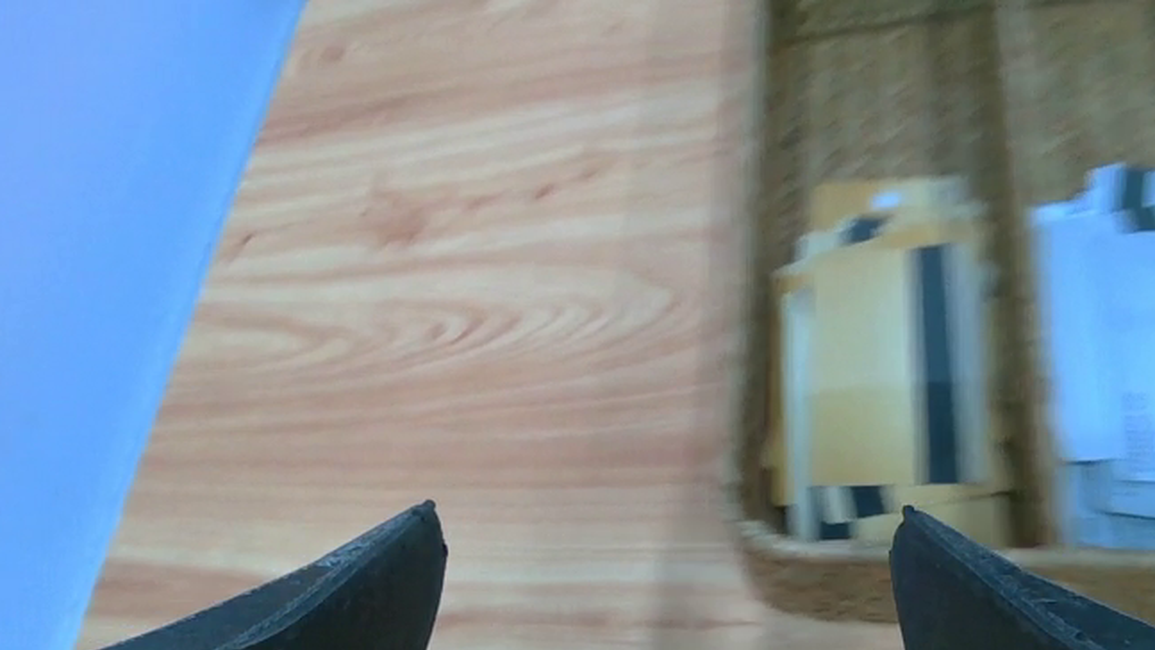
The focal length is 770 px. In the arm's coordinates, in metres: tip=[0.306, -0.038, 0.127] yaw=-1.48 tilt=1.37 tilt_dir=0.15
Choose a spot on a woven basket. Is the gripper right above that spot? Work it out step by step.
Woven basket: at (1011, 93)
Where the gripper would land: (757, 643)
Offset right in the image ≈ 0.108 m
Offset up in the image ≈ 0.198 m
Image right, in the arm's axes = (cos(yaw), sin(yaw)) = (cos(-1.48), sin(-1.48)) = (0.091, -0.996)
Image up, in the arm's axes = (-sin(yaw), cos(yaw)) = (0.996, 0.091)
Move = offset right × image right + offset up × image up = 0.108 × (0.091, -0.996) + 0.198 × (0.996, 0.091) = (0.207, -0.090) m
Goal = tip + move = (0.306, -0.038) + (0.207, -0.090) = (0.513, -0.128) m
Distance to move = √(0.207² + (-0.090)²) = 0.226 m
Lined up (within 0.02 m)? 0.226 ≥ 0.02, so no
